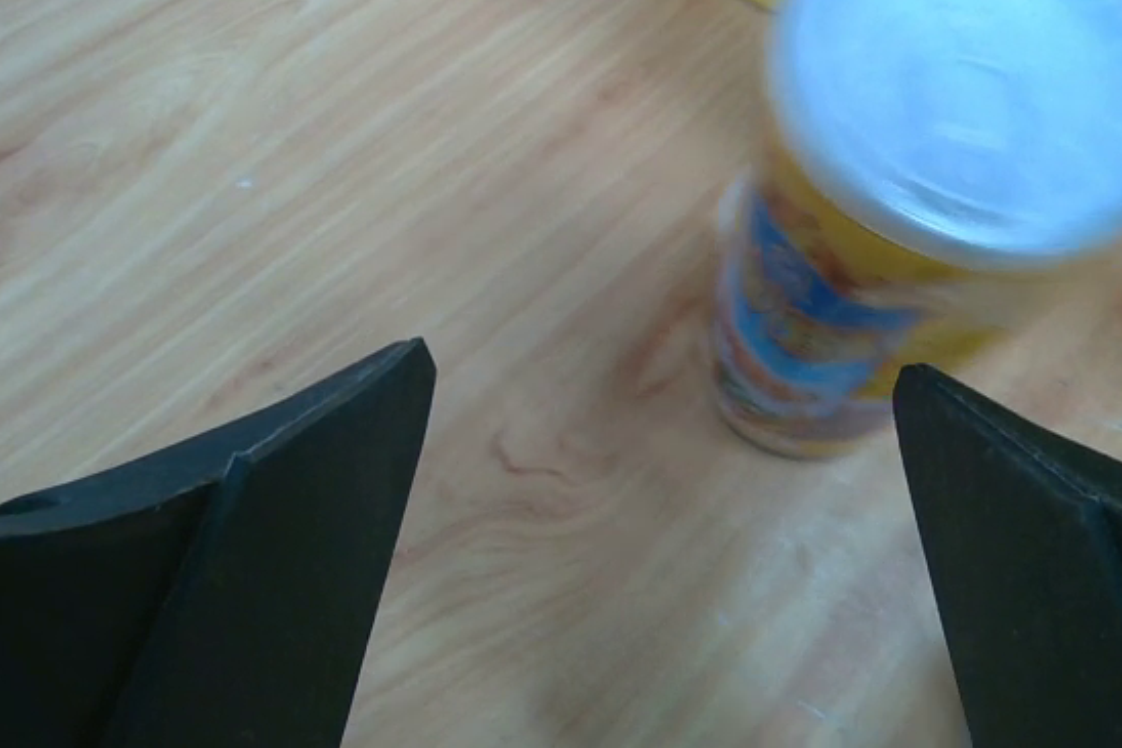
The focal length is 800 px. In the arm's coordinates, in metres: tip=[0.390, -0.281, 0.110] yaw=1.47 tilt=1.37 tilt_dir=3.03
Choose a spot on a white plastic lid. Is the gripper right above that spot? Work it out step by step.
White plastic lid: at (983, 85)
Spot straight below the gripper: (653, 489)
Gap right in the image ~ 0.047 m
Gap up in the image ~ 0.029 m
Image right, in the arm's axes = (cos(yaw), sin(yaw)) = (cos(1.47), sin(1.47)) = (0.101, 0.995)
Image up, in the arm's axes = (-sin(yaw), cos(yaw)) = (-0.995, 0.101)
Move = gap right * image right + gap up * image up = 0.047 * (0.101, 0.995) + 0.029 * (-0.995, 0.101) = (-0.024, 0.050) m
Target = tip + move = (0.390, -0.281) + (-0.024, 0.050) = (0.366, -0.231) m
Length of the move = sqrt((-0.024)**2 + 0.050**2) = 0.055 m
Lined up (within 0.02 m)? 0.055 >= 0.02, so no
